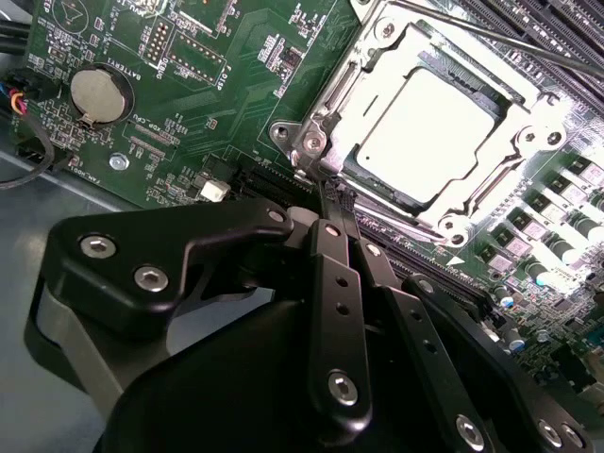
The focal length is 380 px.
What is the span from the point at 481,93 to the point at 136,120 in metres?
0.134

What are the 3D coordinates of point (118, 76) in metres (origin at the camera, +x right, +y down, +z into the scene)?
(-0.068, -0.055, 0.138)

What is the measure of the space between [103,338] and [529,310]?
202 mm

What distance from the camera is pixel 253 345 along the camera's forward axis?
0.249ft

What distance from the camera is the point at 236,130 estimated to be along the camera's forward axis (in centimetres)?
15.0

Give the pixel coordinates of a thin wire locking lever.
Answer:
(490,33)

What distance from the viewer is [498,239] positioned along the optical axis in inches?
6.74

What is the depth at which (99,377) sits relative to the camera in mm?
65

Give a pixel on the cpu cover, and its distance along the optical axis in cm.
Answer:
(509, 156), 15.0 cm

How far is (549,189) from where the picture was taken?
0.159 meters

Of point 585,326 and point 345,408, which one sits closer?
point 345,408

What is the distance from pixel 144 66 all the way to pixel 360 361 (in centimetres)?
12.9

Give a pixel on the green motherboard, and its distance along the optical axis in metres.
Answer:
(216, 85), 0.141 metres

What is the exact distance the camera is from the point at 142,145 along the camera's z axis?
15.3 centimetres

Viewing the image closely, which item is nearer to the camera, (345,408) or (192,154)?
(345,408)

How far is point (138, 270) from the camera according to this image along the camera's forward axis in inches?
2.89

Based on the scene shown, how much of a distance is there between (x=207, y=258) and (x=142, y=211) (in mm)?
19

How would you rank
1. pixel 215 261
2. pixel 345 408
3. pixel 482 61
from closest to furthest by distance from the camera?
pixel 345 408 → pixel 215 261 → pixel 482 61

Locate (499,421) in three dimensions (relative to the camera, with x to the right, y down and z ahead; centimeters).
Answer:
(4.4, 4.4, 8.3)

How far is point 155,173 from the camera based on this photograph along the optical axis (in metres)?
0.159
